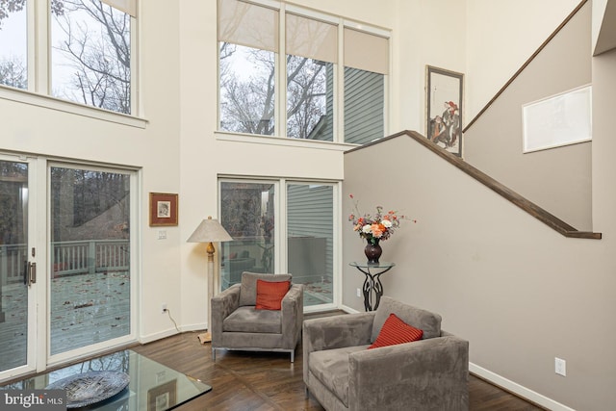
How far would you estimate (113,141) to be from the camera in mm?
3588

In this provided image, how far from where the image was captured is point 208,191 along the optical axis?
14.2 ft

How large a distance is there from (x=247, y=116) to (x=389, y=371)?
365 cm

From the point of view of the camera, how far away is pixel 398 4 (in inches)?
217

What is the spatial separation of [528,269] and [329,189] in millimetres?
3021

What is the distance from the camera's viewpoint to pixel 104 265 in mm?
3705

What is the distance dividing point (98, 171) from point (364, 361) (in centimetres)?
323

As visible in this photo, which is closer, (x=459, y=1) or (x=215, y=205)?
(x=215, y=205)

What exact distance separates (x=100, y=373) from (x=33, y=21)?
3.07 meters

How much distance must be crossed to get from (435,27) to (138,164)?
462cm

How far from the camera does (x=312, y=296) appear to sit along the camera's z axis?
508 centimetres

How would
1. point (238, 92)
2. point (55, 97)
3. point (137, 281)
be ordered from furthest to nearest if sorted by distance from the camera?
point (238, 92) > point (137, 281) > point (55, 97)

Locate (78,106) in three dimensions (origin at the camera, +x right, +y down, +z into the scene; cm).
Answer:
(-218, -94, 331)

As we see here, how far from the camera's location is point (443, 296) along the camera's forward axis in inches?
132

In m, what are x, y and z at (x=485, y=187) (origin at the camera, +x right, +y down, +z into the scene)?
(1.50, -0.15, 2.93)

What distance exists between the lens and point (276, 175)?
4727 mm

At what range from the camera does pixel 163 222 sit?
400 centimetres

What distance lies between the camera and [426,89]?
204 inches

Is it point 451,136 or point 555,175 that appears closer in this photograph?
point 555,175

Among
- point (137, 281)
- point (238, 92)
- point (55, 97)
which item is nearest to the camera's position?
point (55, 97)

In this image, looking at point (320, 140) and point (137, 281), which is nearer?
point (137, 281)

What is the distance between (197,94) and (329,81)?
1.99m

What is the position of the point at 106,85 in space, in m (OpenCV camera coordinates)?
(-2.14, -1.27, 3.69)
